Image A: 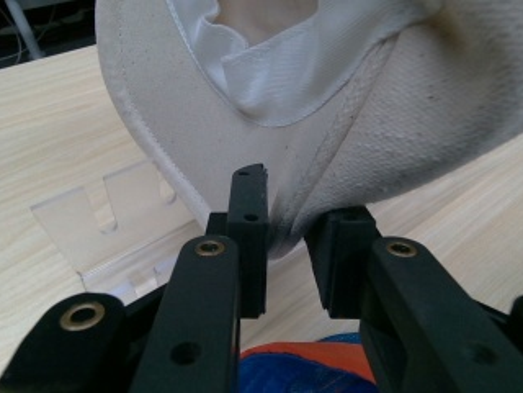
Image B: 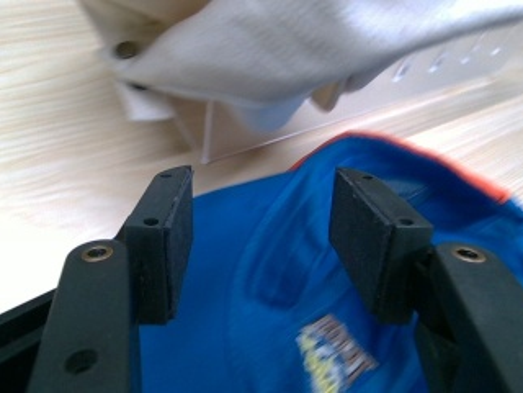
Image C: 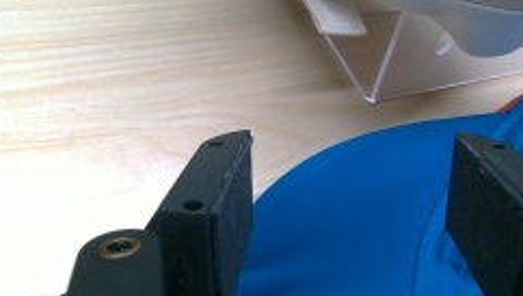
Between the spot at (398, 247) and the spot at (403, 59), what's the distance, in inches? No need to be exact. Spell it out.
four inches

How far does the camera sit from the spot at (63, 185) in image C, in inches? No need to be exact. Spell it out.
seven inches

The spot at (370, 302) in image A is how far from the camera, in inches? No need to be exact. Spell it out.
three inches

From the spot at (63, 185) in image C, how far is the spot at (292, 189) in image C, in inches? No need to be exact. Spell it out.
three inches

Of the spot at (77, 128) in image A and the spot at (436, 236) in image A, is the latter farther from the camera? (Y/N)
N

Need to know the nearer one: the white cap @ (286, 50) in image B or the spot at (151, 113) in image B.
the white cap @ (286, 50) in image B

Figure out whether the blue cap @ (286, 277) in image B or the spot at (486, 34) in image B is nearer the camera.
the blue cap @ (286, 277) in image B

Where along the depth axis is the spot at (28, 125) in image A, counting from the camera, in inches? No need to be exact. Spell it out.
twelve inches

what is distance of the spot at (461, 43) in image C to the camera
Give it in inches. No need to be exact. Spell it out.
six inches

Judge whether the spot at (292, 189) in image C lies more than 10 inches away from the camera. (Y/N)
N

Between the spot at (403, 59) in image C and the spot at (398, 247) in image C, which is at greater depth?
the spot at (403, 59) in image C

